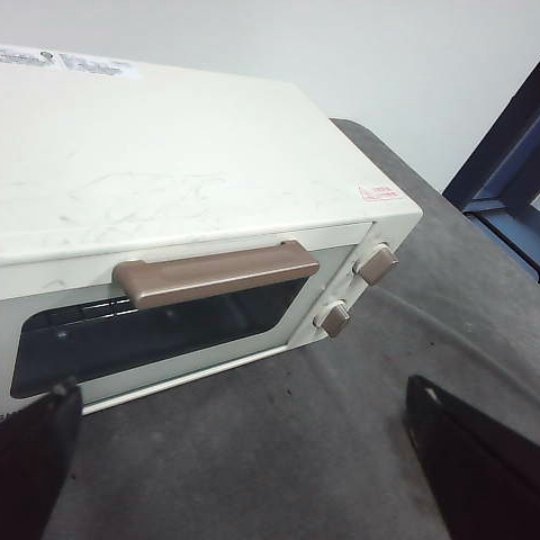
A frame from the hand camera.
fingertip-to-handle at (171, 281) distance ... 15.4cm
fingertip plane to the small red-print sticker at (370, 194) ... 29.3cm
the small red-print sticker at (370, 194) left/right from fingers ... 9.7cm right
